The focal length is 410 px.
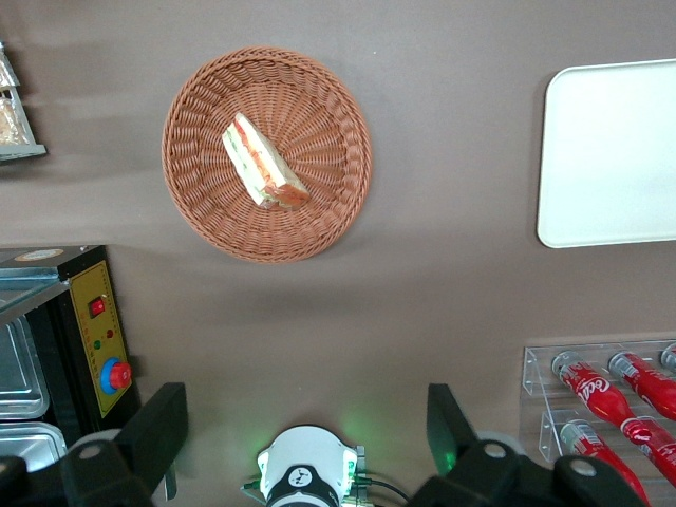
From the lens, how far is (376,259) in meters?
0.666

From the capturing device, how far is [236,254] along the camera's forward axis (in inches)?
23.80

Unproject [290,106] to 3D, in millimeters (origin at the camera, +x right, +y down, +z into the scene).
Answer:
(-71, -218, 582)

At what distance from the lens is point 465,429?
0.115 m

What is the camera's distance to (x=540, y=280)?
0.675 m

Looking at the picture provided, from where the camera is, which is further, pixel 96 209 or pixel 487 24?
pixel 96 209

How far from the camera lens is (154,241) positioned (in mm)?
659

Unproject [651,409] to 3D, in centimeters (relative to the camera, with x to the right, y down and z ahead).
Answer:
(54.1, 26.2, 71.0)

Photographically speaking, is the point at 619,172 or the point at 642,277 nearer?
the point at 619,172

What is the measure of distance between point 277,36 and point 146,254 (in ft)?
1.284

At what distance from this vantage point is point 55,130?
0.609m

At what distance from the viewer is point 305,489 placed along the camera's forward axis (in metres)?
0.626

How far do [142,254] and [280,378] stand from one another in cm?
31.7

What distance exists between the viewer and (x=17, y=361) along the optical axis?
0.600 m

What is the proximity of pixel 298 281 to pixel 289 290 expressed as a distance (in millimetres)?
22

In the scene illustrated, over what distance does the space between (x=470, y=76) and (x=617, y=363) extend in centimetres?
54.5

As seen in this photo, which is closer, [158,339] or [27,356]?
[27,356]
